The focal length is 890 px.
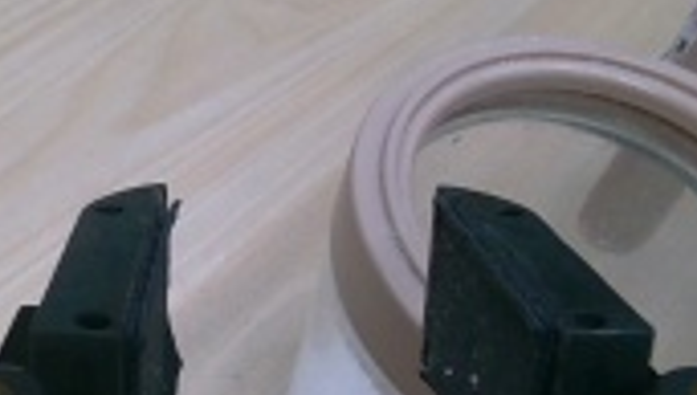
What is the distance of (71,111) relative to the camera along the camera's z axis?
259 mm

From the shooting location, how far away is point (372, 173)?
138mm

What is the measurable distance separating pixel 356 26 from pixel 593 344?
240 millimetres

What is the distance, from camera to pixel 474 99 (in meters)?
0.156

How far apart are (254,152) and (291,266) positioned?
0.138 feet

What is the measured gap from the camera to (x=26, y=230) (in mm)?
228

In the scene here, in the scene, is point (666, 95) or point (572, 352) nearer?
point (572, 352)

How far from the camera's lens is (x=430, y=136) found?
14.8cm

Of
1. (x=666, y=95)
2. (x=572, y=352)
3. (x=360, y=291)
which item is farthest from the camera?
(x=666, y=95)

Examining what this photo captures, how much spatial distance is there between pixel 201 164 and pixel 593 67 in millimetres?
126

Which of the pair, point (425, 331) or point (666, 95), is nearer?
point (425, 331)

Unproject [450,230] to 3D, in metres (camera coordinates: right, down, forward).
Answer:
(0.011, 0.004, 0.101)

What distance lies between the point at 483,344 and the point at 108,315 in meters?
0.038

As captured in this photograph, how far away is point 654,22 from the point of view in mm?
337

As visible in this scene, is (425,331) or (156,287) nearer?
(156,287)

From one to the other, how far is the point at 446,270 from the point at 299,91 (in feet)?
0.611

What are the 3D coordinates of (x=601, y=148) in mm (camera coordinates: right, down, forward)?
(45, -9, 168)

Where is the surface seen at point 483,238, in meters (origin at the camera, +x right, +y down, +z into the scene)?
(0.014, 0.004, 0.096)

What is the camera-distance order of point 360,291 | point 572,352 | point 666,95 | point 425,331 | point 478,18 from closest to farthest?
point 572,352, point 425,331, point 360,291, point 666,95, point 478,18

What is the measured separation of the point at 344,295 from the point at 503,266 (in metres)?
0.049

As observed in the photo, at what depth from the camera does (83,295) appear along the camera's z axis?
0.267 ft

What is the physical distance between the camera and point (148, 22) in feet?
0.956

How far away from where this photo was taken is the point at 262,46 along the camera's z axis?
11.53 inches
